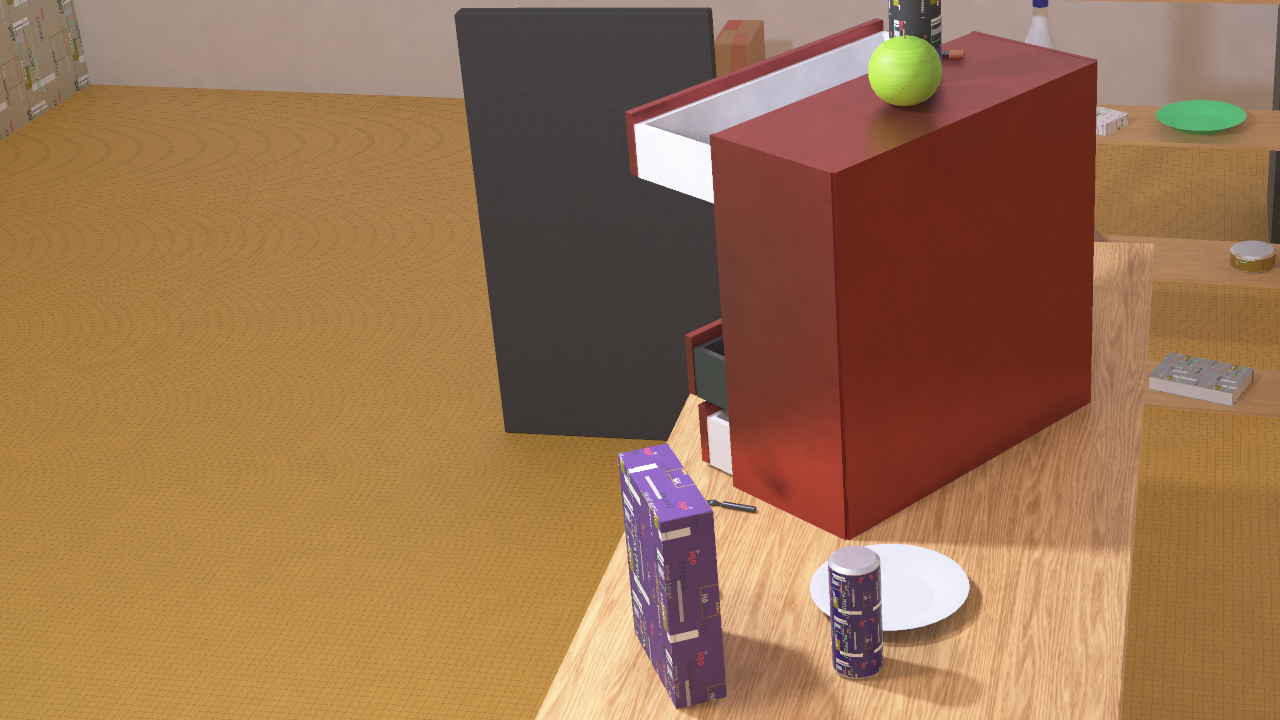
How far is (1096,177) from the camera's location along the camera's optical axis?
522.5 cm

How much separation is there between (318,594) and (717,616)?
1.797 metres

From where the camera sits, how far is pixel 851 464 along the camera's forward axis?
92.92 inches

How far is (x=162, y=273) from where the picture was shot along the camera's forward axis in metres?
5.146

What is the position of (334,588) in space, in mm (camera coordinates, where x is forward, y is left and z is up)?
(3779, 552, -413)

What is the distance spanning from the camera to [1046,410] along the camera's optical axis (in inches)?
101.87

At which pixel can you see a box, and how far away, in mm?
(673,574), 2064 mm

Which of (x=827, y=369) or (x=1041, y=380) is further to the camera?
(x=1041, y=380)

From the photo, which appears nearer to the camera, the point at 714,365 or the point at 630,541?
the point at 630,541

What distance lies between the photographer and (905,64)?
7.591 ft

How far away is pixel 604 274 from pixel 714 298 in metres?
0.219

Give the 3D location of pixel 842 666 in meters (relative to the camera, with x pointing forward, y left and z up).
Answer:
(2.151, -0.208, -0.315)

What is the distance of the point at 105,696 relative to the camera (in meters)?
3.530

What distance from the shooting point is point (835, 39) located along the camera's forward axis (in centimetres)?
263.1

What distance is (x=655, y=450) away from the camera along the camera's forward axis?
85.22 inches

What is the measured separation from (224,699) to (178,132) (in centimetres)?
292.9

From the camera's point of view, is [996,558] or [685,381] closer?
[996,558]

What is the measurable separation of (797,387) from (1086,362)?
0.455m
